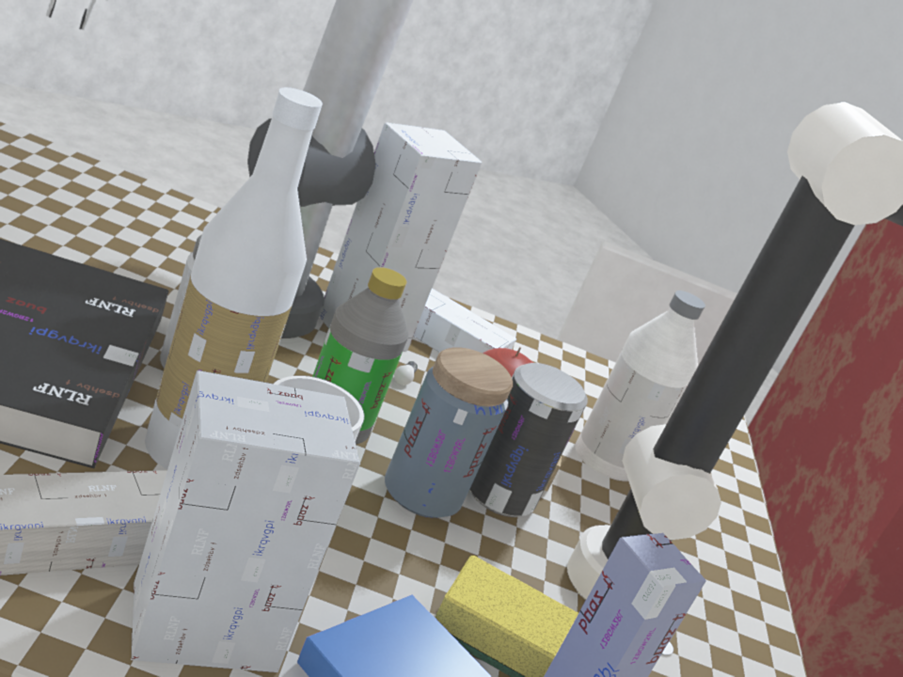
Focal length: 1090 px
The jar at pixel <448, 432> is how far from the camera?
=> 86 cm
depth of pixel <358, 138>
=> 102 cm
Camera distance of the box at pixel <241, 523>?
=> 63 cm
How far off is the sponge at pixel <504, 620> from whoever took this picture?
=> 77 cm
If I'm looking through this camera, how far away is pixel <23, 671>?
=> 63 cm
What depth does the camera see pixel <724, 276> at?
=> 370 cm
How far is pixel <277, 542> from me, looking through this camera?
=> 64 cm
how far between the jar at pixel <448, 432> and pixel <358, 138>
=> 32 cm
